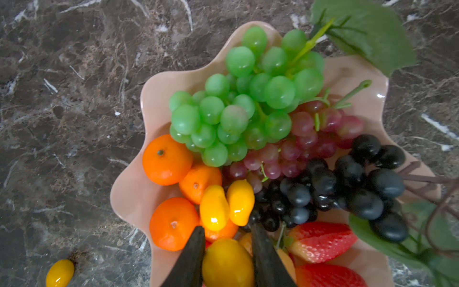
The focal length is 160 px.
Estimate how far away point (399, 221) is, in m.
0.096
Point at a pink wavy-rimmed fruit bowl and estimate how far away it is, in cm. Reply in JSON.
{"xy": [136, 194], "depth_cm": 14.9}
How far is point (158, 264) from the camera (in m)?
0.149
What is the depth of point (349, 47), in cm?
10.7
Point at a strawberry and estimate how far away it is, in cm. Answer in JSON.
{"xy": [322, 240], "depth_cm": 13.5}
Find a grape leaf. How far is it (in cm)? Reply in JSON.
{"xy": [372, 36], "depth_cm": 8.5}
